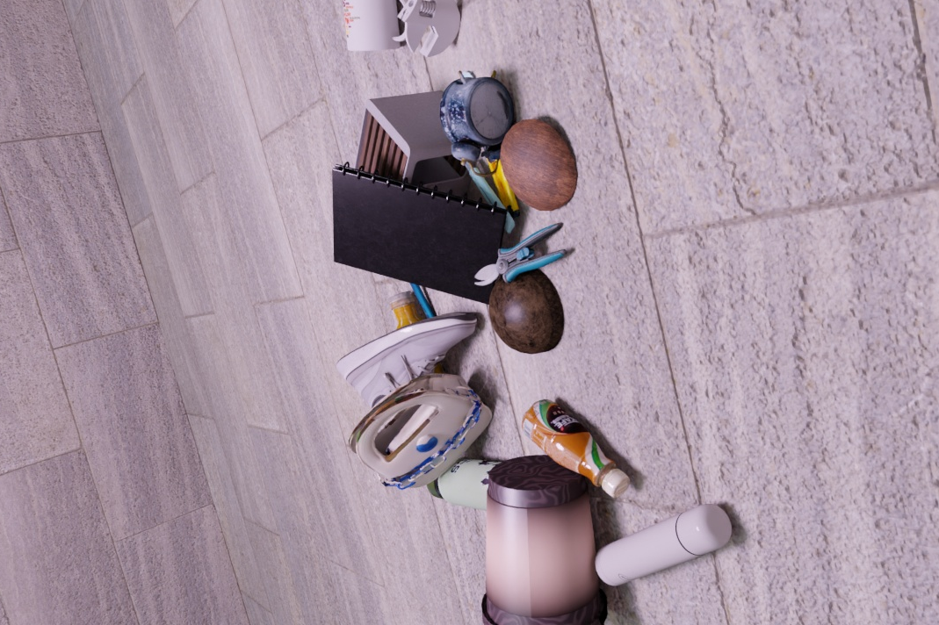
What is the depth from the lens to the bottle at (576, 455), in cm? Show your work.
Opposite edges: (527, 410), (626, 490)
True size across the view ≈ 16.5 cm
Size in pixels = √((626 − 527)² + (490 − 410)²) = 127 px
Focal length ≈ 810 px
Distance = focal length × true size / size in pixels = 810 × 16.5 / 127 = 105.2 cm
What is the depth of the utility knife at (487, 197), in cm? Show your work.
Opposite edges: (470, 163), (510, 233)
True size across the view ≈ 10.6 cm
Size in pixels = √((510 − 470)² + (233 − 163)²) = 81 px
Distance = focal length × true size / size in pixels = 810 × 10.6 / 81 = 106.0 cm
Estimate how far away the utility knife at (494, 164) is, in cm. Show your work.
Opposite edges: (492, 70), (517, 214)
True size across the view ≈ 19.1 cm
Size in pixels = √((517 − 492)² + (214 − 70)²) = 146 px
Distance = focal length × true size / size in pixels = 810 × 19.1 / 146 = 106.0 cm
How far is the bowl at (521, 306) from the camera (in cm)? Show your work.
Opposite edges: (533, 270), (533, 354)
True size across the view ≈ 11.2 cm
Size in pixels = 354 − 270 = 84 px
Distance = focal length × true size / size in pixels = 810 × 11.2 / 84 = 108.0 cm
